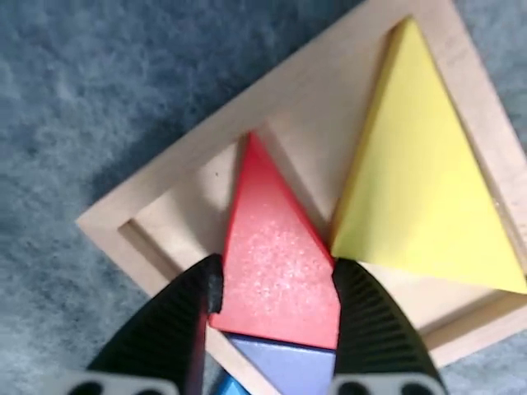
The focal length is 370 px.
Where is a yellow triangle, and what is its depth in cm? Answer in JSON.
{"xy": [420, 189], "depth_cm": 11.1}
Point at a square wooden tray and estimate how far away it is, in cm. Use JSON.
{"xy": [116, 220], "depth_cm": 11.6}
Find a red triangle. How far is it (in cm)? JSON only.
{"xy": [272, 248], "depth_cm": 11.5}
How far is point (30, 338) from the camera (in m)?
0.148
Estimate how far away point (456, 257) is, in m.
0.121
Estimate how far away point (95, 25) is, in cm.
10.1
